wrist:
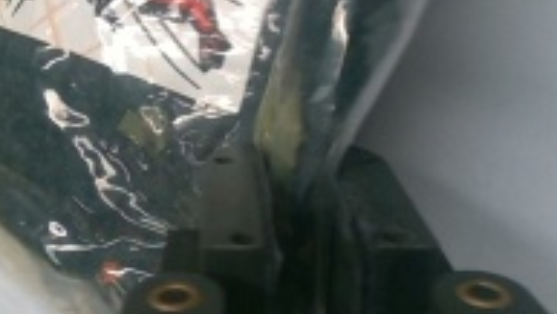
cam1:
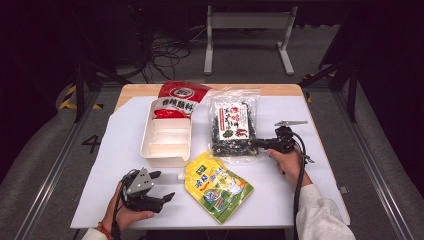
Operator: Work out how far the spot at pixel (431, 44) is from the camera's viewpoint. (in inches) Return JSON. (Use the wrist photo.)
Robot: {"estimate_in": 5.9}
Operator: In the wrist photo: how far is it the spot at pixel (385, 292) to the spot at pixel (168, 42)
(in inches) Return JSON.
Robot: {"estimate_in": 2.8}
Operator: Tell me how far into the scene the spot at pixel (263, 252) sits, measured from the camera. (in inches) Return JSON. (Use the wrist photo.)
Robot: {"estimate_in": 2.9}
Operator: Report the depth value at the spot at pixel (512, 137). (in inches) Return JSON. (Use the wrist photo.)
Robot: {"estimate_in": 5.1}
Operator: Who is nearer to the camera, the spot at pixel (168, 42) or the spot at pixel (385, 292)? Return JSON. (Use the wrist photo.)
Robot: {"estimate": "spot at pixel (385, 292)"}
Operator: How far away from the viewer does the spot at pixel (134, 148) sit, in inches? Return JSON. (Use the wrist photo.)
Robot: {"estimate_in": 4.8}
